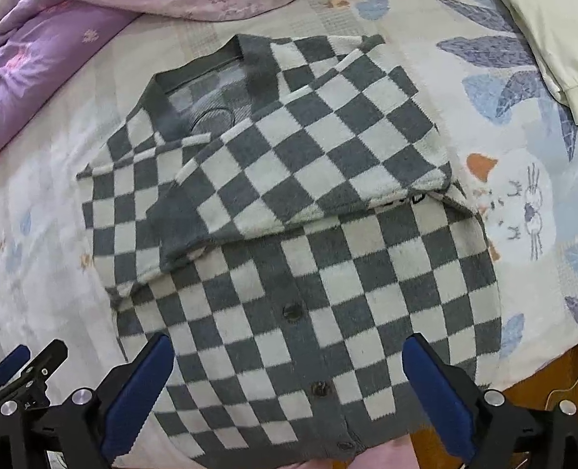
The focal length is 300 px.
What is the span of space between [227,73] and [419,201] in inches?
13.12

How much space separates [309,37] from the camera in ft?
1.239

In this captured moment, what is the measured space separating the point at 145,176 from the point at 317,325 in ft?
1.071

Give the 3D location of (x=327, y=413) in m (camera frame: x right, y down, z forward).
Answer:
(0.054, 0.247, 0.358)

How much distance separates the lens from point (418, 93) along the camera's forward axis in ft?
1.170

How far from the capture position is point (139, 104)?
0.412 metres

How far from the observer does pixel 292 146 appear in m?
0.362

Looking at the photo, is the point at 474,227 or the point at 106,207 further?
the point at 106,207

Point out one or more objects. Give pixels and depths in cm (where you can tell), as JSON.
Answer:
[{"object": "folded cream garment", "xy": [570, 55]}, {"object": "grey-and-white checkered cardigan", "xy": [286, 210], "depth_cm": 35.3}]

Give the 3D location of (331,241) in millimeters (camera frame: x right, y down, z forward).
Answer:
(51, 9, 364)

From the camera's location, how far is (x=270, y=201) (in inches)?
14.06

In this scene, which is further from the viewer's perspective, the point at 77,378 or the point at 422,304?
the point at 77,378

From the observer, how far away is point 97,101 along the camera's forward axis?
1.499 ft

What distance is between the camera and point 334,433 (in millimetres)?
357

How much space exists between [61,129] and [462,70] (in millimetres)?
758

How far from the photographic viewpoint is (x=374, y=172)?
1.119 feet

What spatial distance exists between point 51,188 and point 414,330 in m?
0.703
